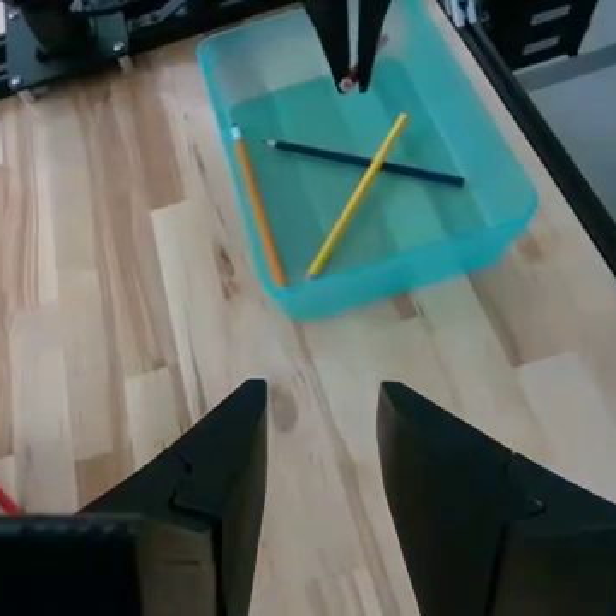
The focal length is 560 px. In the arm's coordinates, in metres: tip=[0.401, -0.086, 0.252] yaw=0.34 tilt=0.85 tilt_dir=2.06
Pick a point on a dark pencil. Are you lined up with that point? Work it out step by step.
Dark pencil: at (365, 163)
Going straight down, the gripper lands at: (372, 542)
Offset right in the image ≈ 0.017 m
Offset up in the image ≈ 0.290 m
Image right, in the arm's axes = (cos(yaw), sin(yaw)) = (cos(0.34), sin(0.34)) = (0.943, 0.333)
Image up, in the arm's axes = (-sin(yaw), cos(yaw)) = (-0.333, 0.943)
Move = offset right × image right + offset up × image up = 0.017 × (0.943, 0.333) + 0.290 × (-0.333, 0.943) = (-0.081, 0.279) m
Goal = tip + move = (0.401, -0.086) + (-0.081, 0.279) = (0.320, 0.193) m
Distance to move = √((-0.081)² + 0.279²) = 0.291 m
Lined up (within 0.02 m)? 0.291 ≥ 0.02, so no
